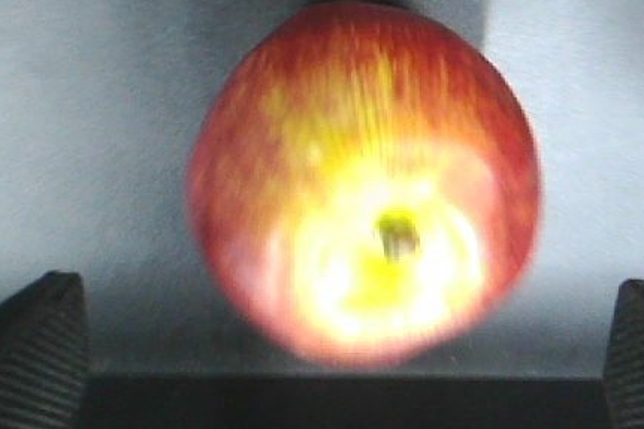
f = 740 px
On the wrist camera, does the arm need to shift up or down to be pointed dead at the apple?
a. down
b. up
b
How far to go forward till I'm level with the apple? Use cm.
1.6 centimeters.
